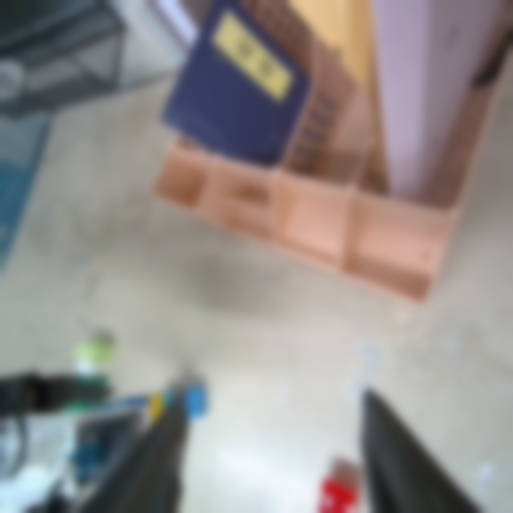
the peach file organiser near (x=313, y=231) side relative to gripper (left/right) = right
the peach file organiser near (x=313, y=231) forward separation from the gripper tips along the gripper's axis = 9.3 in
